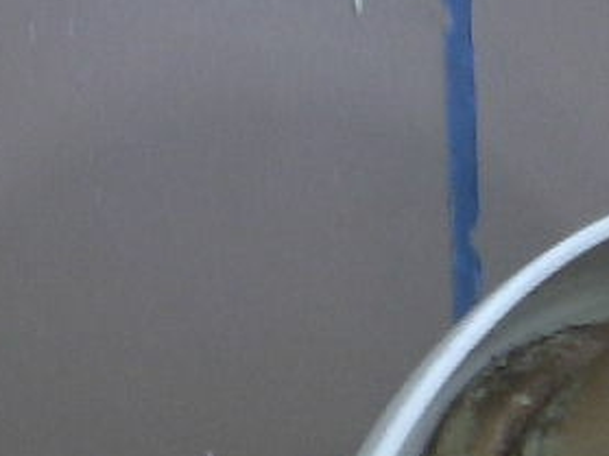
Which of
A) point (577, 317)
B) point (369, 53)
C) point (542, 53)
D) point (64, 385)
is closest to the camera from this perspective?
point (577, 317)

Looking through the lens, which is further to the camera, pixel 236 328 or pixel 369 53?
pixel 369 53

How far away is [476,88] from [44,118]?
4.82 inches

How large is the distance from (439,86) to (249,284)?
0.263 ft

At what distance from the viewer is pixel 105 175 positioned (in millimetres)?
247

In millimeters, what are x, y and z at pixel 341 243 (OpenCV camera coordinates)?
(10, 4, 271)

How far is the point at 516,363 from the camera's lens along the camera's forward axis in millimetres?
175

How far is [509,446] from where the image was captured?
0.162 meters

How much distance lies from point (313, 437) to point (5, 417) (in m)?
0.079

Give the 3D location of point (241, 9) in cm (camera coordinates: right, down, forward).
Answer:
(-1.7, -5.7, 26.8)

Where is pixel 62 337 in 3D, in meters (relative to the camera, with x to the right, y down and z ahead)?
(-0.058, 0.026, 0.237)

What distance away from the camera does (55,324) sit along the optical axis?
9.33 inches

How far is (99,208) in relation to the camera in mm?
245

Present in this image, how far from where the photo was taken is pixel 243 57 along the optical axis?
0.266 meters

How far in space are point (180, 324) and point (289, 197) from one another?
0.045m

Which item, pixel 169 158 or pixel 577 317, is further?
pixel 169 158

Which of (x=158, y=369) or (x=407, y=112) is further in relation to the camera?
(x=407, y=112)

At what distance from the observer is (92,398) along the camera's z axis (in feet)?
0.781

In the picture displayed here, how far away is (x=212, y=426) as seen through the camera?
0.249m

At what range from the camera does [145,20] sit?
0.842 ft

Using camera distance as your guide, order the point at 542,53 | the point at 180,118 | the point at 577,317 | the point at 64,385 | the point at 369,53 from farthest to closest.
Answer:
the point at 542,53 > the point at 369,53 > the point at 180,118 > the point at 64,385 > the point at 577,317

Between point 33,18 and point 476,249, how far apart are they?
134 mm

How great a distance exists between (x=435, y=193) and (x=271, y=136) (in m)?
0.050
